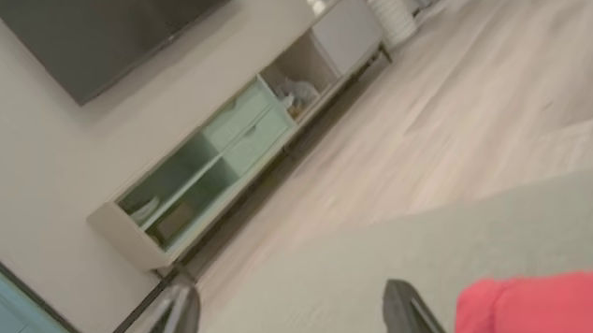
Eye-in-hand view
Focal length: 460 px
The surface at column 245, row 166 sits 2.2 m from the camera.
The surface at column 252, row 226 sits 2.1 m from the camera.
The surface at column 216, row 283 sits 1.8 m from the camera.
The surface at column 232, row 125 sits 2.2 m from the camera.
